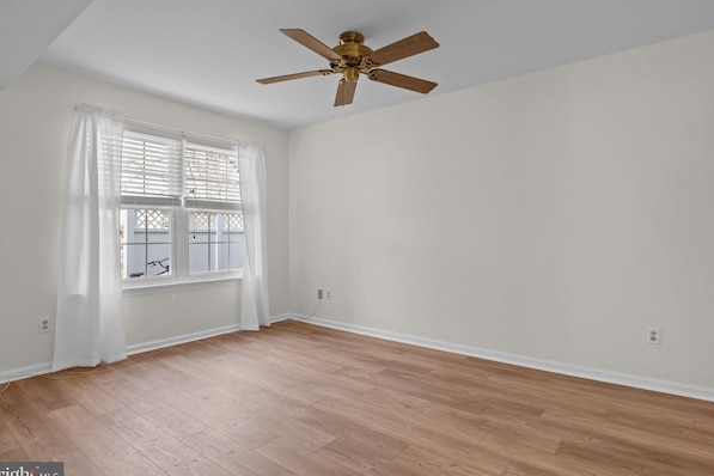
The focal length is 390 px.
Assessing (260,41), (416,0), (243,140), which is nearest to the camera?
(416,0)

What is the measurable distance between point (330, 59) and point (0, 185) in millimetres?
2726

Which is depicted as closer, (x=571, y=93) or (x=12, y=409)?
(x=12, y=409)

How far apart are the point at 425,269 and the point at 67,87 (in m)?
3.60

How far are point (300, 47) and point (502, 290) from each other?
103 inches

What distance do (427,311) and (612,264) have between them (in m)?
1.69

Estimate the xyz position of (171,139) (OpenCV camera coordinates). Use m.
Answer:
(-1.93, -1.03, 4.06)

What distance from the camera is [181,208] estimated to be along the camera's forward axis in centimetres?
418

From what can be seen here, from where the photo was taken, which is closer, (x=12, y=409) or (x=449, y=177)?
(x=12, y=409)

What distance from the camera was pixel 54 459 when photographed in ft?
6.47

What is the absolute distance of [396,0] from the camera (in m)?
2.25

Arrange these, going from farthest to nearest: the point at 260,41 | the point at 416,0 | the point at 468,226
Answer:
the point at 468,226 → the point at 260,41 → the point at 416,0

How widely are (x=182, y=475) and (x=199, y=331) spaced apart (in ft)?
8.55

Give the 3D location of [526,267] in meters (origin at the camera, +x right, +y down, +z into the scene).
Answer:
(1.48, 0.25, 3.36)

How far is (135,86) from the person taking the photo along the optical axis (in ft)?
12.0

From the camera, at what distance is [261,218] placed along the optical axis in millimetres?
4745

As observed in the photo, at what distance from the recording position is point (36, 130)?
317cm

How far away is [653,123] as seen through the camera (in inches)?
110

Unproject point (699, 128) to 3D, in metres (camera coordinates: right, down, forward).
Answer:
(2.38, -0.76, 2.64)

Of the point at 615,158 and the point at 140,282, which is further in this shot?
the point at 140,282

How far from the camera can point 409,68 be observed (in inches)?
126

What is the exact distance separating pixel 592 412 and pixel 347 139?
3552 millimetres

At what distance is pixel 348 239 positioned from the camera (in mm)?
4632
